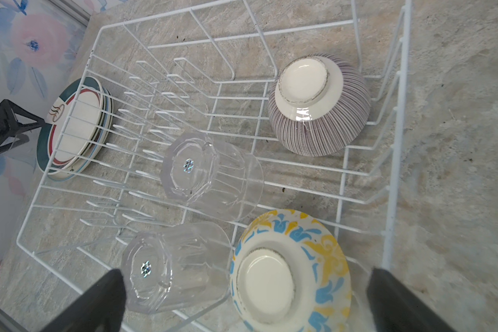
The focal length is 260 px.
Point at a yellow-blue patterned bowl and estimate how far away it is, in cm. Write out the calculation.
Location: (291, 279)
Edge pixels: (248, 328), (334, 237)
Apparent size = sqrt((334 - 248)^2 + (328 - 237)^2) = 125 px
Real size ≈ 10.4 cm
Depth = focal length * real size / apparent size = 260 * 10.4 / 125 = 21.6 cm
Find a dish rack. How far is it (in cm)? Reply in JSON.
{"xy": [183, 85], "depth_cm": 46.9}
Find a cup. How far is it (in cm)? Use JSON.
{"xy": [175, 273], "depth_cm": 23.0}
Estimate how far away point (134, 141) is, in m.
0.487
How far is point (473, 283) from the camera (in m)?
0.212
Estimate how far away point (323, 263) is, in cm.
21.8
